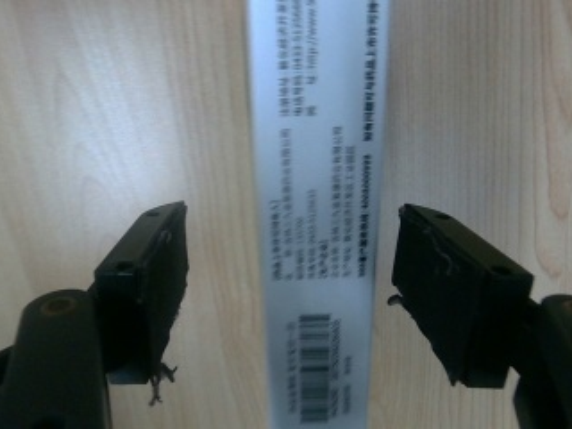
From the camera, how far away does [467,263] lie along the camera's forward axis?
0.253 ft

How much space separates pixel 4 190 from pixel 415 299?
0.184 metres

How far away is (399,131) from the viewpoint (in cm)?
18.3

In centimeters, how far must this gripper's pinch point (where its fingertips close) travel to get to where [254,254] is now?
8.6

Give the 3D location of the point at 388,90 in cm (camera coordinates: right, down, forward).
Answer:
(4.5, -5.5, 17.6)

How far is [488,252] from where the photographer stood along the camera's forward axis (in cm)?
7.9

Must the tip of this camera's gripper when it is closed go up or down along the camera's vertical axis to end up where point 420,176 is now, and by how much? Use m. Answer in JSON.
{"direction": "up", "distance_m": 0.025}

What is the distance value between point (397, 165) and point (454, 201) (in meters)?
0.035

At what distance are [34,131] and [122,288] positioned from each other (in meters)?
0.138

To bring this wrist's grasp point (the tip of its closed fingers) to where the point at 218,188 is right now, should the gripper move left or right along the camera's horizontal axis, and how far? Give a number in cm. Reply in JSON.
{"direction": "left", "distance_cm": 3.1}

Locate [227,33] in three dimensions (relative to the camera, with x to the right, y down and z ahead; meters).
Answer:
(-0.024, -0.076, 0.161)

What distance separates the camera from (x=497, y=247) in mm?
208

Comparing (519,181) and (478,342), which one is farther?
(519,181)

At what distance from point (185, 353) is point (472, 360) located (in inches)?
6.74

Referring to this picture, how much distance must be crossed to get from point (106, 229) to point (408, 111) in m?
0.153

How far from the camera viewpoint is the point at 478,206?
0.200 m

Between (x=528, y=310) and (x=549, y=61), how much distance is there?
15.3 cm

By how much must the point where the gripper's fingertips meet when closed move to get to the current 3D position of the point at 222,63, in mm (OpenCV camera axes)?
(-26, -71, 52)

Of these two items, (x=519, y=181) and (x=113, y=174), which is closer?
(x=113, y=174)

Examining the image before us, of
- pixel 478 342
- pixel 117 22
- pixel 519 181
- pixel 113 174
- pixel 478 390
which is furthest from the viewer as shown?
pixel 478 390

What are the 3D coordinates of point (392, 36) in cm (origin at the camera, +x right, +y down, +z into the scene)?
(4.5, -7.6, 16.9)

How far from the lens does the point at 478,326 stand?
7.5 centimetres

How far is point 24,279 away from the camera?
0.619ft

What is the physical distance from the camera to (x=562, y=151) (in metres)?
0.194

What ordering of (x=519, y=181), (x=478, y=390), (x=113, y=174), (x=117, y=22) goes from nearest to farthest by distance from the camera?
(x=117, y=22) → (x=113, y=174) → (x=519, y=181) → (x=478, y=390)

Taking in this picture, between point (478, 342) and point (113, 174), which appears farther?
point (113, 174)

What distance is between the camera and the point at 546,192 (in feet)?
0.658
